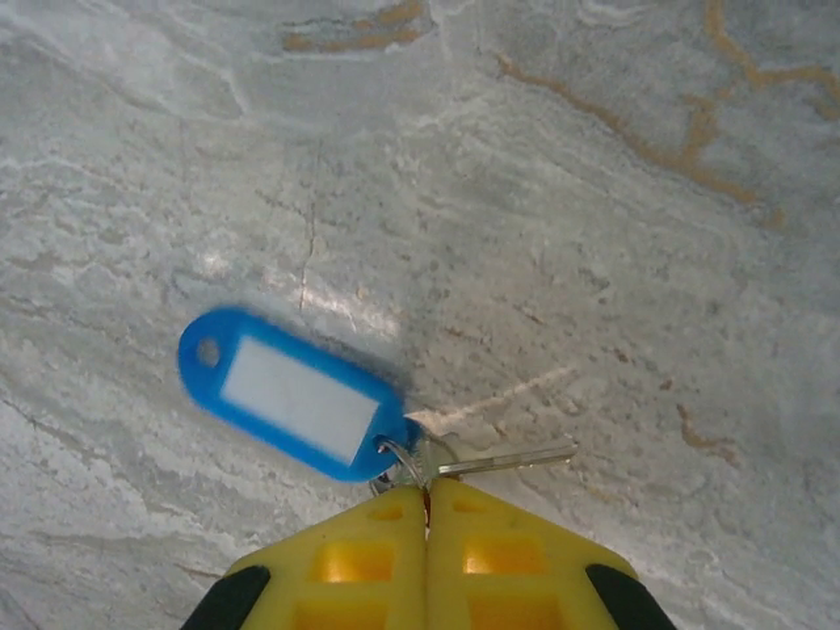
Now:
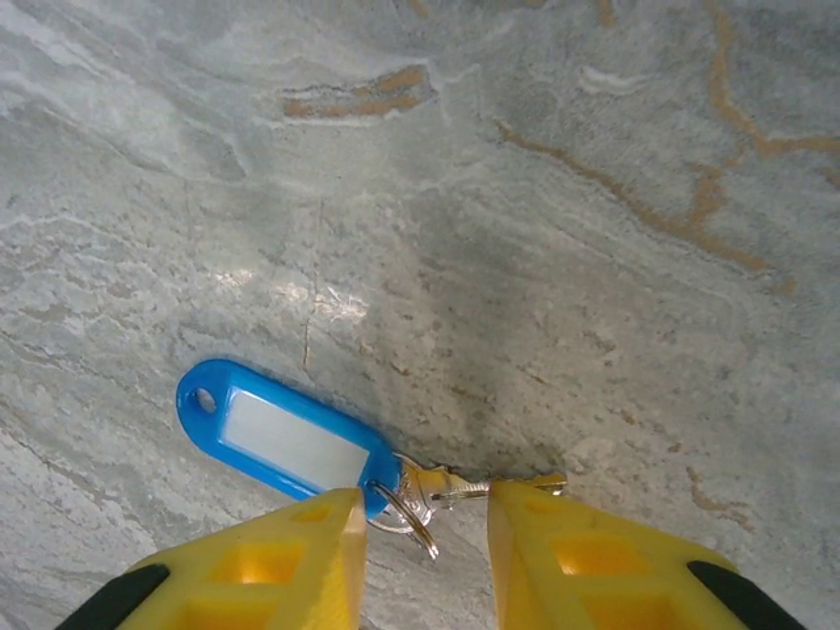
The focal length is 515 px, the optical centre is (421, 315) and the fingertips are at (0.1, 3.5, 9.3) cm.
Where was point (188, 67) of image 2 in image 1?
[184, 1]
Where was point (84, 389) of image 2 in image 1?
[73, 342]
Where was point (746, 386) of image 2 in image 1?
[735, 321]
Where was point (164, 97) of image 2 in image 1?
[160, 31]
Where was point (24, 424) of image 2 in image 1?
[8, 381]
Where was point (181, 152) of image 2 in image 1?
[177, 90]
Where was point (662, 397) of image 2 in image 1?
[654, 333]
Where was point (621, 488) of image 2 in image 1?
[613, 428]
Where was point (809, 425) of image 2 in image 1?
[794, 359]
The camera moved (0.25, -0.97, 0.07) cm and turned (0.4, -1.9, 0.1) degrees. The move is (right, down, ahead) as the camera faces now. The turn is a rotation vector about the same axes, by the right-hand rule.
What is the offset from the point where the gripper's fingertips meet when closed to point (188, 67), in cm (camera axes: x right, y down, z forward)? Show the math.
Same point in image 1: (184, 1)
Lens distortion: small
With the camera's turn undone = (184, 1) rotated by (-0.4, 1.9, -0.1) degrees = (205, 11)
Parallax in y = 11 - 67 = -56 px
Pixels from centre = 11 - 315 = -304 px
Depth = (focal length · move down - pixels from centre · move ahead) / parallax = (515 · (-0.97) - (-304) · 0.07) / (-56) = (-499.55 - (-21.28)) / (-56) = -478.27 / (-56) = 8.5 cm
Right of the camera = (x - centre x) · depth / focal length = (188 - 421) · 8.5 / 515 = -3.8 cm
Down from the camera = (y - centre y) · depth / focal length = (67 - 315) · 8.5 / 515 = -4.1 cm
Offset = (right, down, depth) - fingertips = (-3.8, -4.1, 8.5) - (0.1, 3.5, 9.3) = (-3.9, -7.6, -0.8) cm
Is that point where the fingertips would close? no
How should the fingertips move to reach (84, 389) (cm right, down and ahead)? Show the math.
Same point in image 1: (73, 342)
Lens distortion: small
With the camera's turn undone = (73, 342) rotated by (-0.4, 1.9, -0.1) degrees = (97, 346)
Parallax in y = 346 - 389 = -43 px
Pixels from centre = 346 - 315 = 31 px
Depth = (focal length · move down - pixels from centre · move ahead) / parallax = (515 · (-0.97) - 31 · 0.07) / (-43) = (-499.55 - 2.17) / (-43) = -501.72 / (-43) = 11.7 cm
Right of the camera = (x - centre x) · depth / focal length = (84 - 421) · 11.7 / 515 = -7.7 cm
Down from the camera = (y - centre y) · depth / focal length = (389 - 315) · 11.7 / 515 = 1.7 cm
Offset = (right, down, depth) - fingertips = (-7.7, 1.7, 11.7) - (0.1, 3.5, 9.3) = (-7.8, -1.8, 2.4) cm
Is that point where the fingertips would close? no
